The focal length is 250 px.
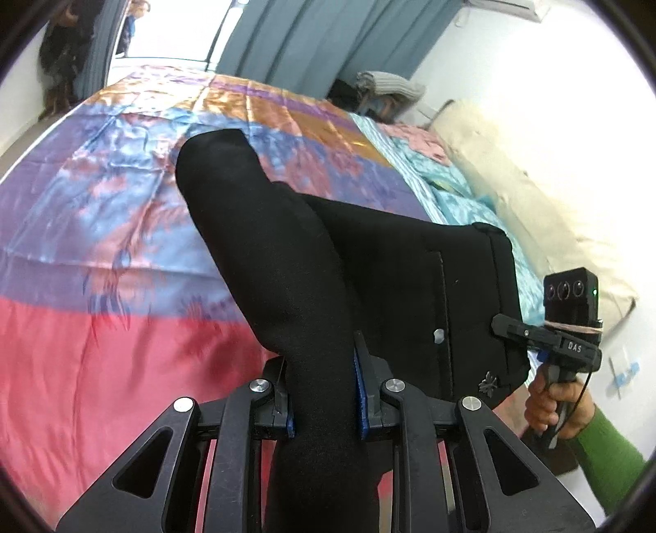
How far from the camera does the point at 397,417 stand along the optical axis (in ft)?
0.228

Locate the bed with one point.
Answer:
[102, 254]

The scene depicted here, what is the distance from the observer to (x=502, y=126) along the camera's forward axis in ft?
3.302

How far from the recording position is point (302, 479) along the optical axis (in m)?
0.071

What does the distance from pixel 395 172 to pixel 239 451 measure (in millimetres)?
1081

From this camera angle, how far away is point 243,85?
3.180 ft

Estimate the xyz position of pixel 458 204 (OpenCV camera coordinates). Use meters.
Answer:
(0.559, -0.282, 0.924)

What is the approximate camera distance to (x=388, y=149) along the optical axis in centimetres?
119.4

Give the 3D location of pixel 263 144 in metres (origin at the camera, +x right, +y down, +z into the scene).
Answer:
(-0.171, -0.358, 0.632)

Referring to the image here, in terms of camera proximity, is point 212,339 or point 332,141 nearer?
point 212,339

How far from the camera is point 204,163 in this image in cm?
12.2

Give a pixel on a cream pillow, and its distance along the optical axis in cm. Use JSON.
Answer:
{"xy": [533, 213], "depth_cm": 86.1}

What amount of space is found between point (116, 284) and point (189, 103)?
2.389 feet

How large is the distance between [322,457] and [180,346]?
0.788 feet

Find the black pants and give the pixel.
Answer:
(328, 267)

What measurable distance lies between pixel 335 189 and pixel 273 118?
1.457ft

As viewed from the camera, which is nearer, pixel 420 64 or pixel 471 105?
pixel 471 105

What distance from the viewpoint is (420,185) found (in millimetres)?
999

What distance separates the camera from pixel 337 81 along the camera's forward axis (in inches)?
69.99
